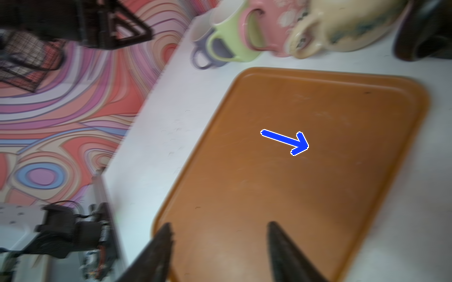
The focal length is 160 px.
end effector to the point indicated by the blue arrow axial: 0.126 metres
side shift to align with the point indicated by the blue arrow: right by 0.124 metres
